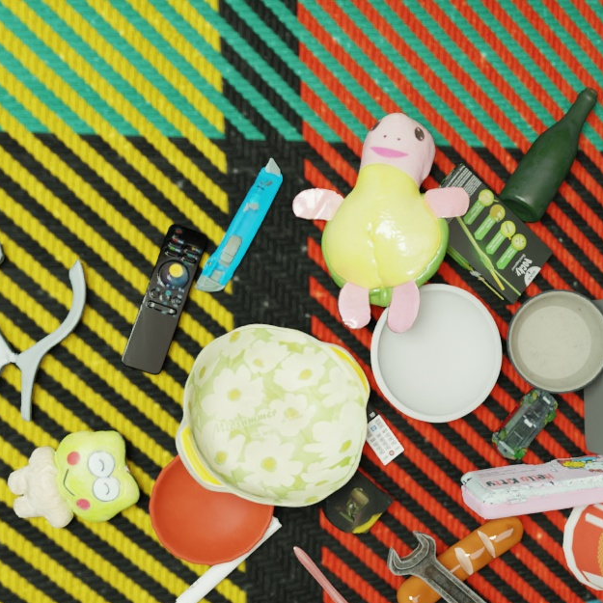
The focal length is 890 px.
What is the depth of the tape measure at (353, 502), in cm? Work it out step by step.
Endpoints: (374, 483), (334, 526)
Physical span: about 6.3 cm
Span in the image = sqrt((374 - 334)^2 + (526 - 483)^2) = 59 px
Depth = focal length * physical span / span in the image = 890 * 6.3 / 59 = 95.0 cm
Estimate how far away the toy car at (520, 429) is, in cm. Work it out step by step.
Endpoints: (550, 393), (501, 454)
Physical span: about 9.1 cm
Span in the image = sqrt((550 - 501)^2 + (454 - 393)^2) = 78 px
Depth = focal length * physical span / span in the image = 890 * 9.1 / 78 = 103.8 cm
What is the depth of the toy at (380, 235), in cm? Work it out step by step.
Endpoints: (338, 313), (467, 195)
Physical span: about 18.3 cm
Span in the image = sqrt((467 - 338)^2 + (313 - 195)^2) = 175 px
Depth = focal length * physical span / span in the image = 890 * 18.3 / 175 = 93.1 cm
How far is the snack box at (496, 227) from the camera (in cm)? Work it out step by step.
Endpoints: (441, 184), (535, 278)
Physical span: about 15.1 cm
Span in the image = sqrt((535 - 441)^2 + (278 - 184)^2) = 133 px
Depth = focal length * physical span / span in the image = 890 * 15.1 / 133 = 101.0 cm
